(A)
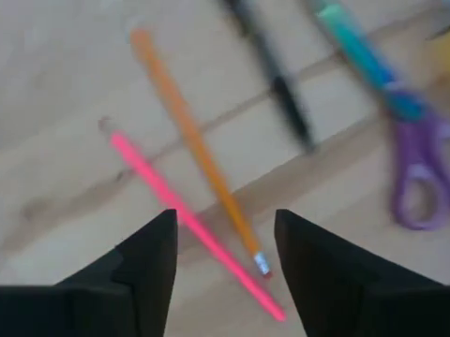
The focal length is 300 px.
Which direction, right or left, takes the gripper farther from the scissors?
Left.
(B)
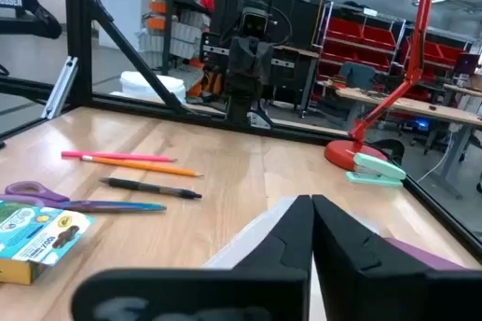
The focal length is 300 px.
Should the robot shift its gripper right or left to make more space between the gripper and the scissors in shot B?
Right.
